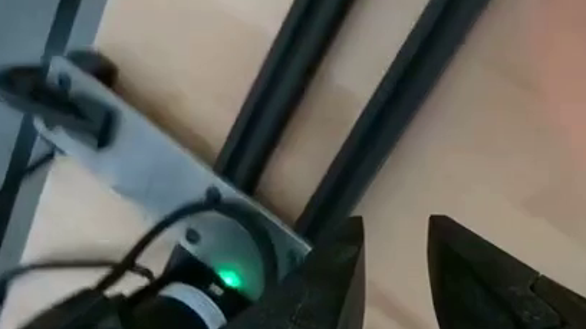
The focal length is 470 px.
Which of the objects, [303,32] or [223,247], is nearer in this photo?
[303,32]

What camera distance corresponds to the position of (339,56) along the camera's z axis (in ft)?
0.731

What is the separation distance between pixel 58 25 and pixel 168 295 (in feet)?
4.379

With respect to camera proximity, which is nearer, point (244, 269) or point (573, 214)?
point (573, 214)

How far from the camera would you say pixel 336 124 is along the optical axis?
229 millimetres

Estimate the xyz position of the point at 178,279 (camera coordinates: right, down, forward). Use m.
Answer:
(-0.058, 0.060, 0.253)

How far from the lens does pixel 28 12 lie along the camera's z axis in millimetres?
1404

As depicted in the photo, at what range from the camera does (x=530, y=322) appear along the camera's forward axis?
57 millimetres

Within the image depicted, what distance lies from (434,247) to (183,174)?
17.5 cm

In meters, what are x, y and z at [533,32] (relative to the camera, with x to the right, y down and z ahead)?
(0.106, -0.058, 0.191)

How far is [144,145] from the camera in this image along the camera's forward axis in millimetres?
253

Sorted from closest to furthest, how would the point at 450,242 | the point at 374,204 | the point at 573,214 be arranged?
the point at 450,242 → the point at 573,214 → the point at 374,204

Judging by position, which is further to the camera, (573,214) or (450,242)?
(573,214)

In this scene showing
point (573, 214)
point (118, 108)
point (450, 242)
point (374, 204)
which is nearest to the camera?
point (450, 242)

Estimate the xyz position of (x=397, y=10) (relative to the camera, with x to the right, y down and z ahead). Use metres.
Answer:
(0.048, -0.071, 0.208)

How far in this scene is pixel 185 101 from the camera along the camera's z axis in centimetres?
25.5

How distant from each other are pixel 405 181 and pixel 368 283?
0.060m

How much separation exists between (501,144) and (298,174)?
102mm

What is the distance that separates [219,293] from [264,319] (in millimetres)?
202

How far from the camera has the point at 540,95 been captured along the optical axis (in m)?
0.194

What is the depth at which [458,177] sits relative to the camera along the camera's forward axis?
215 mm

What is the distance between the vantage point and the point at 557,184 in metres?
0.198
